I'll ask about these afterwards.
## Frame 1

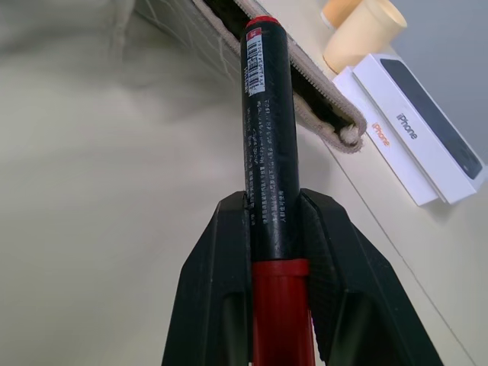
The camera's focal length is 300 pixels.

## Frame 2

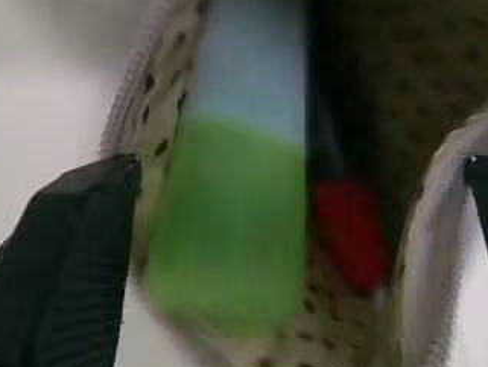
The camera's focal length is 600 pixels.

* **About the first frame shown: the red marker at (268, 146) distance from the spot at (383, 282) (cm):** 5.0
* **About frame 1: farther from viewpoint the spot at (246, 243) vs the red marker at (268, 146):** red marker at (268, 146)
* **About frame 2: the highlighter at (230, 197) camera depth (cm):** 12.3
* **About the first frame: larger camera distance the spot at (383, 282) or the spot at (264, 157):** spot at (264, 157)
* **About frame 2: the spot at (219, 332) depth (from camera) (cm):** 12.1
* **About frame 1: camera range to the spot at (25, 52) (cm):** 17.0
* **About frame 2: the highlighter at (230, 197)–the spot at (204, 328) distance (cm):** 2.6
